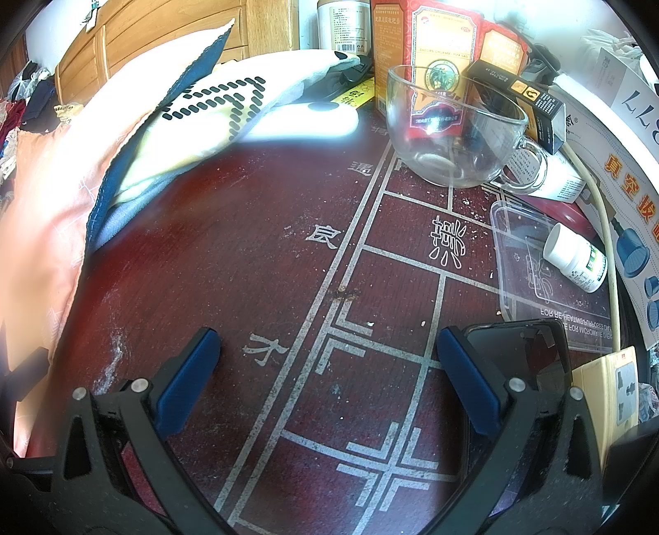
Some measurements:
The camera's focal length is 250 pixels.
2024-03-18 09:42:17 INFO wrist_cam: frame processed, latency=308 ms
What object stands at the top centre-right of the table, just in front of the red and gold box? It is a clear glass mug with a handle.
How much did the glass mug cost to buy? Can't tell from the photo
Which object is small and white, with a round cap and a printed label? A small plastic bottle
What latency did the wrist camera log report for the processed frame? The log reported a latency of 308 ms.
what is distance of the phone near column 522, row 350 to the camera About 9.9 cm.
Estimate the true distance between the phone near column 522, row 350 and the point at column 452, row 411. About 5.0 cm.
